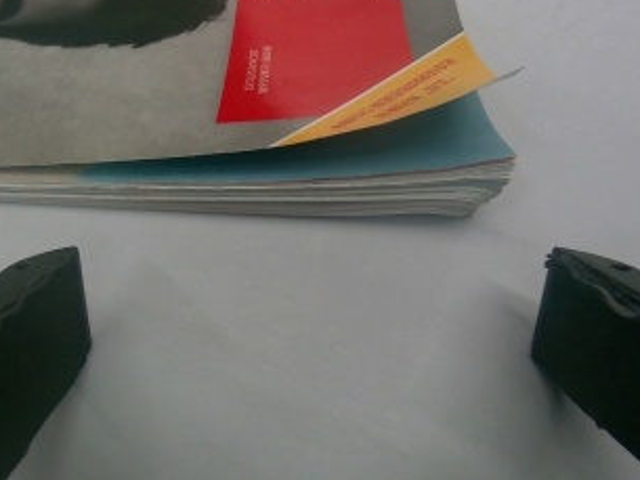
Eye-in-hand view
From the viewpoint of this photo, the magazine at x=143, y=101 is 12 cm away.
For pixel x=196, y=332 versus pixel x=473, y=212, closer to the camera is pixel x=196, y=332.
Pixel x=427, y=298 sits 11 cm from the camera.
Pixel x=584, y=428 is at a depth of 9 cm.
Checking pixel x=267, y=162 against pixel x=317, y=382, the one with less depth is pixel x=317, y=382.
Pixel x=225, y=145 sits 12 cm from the camera.
